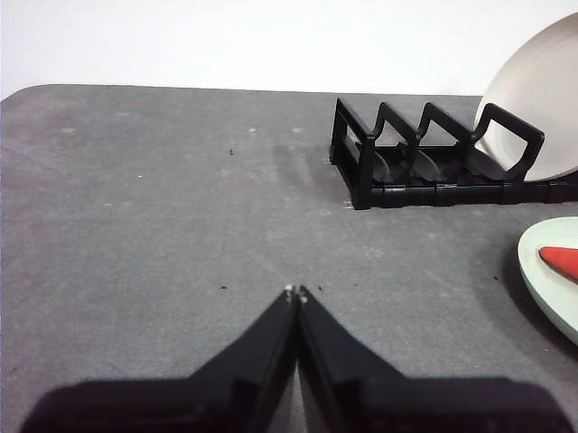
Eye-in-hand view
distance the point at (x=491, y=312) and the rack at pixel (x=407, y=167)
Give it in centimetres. A straight line from the point at (x=491, y=312) to the rack at pixel (x=407, y=167) would be 20.7cm long.
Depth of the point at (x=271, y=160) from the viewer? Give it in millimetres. Measured from the camera, the point at (x=271, y=160) is 500mm away.
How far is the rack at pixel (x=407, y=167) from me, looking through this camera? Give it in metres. Relative to the camera, the rack at pixel (x=407, y=167) sits at a depth of 0.464m.
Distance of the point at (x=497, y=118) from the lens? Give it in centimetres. From where the picture was taken, the point at (x=497, y=118) is about 47.8cm away.
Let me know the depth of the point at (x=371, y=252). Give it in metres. The range from the camera to the point at (x=371, y=252) is 0.354m.
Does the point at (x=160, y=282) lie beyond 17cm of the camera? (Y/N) Y.
